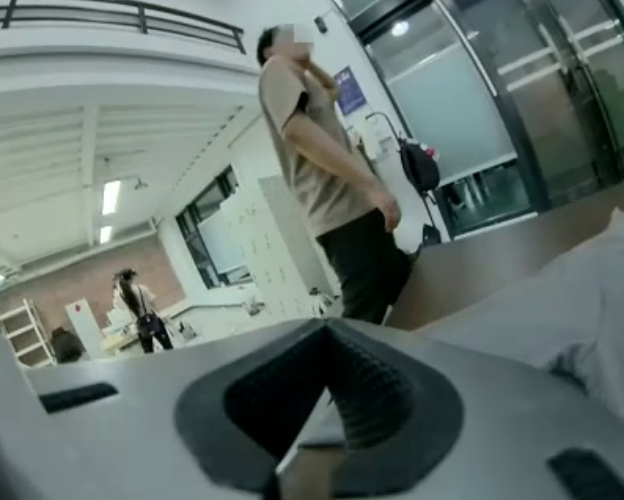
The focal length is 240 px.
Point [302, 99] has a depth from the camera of 60 centimetres.
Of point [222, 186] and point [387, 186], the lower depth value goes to point [387, 186].
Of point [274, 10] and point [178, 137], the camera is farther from point [178, 137].
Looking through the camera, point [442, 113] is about 187 centimetres away.
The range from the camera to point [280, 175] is 286 centimetres.
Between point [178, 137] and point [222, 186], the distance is 155 centimetres.
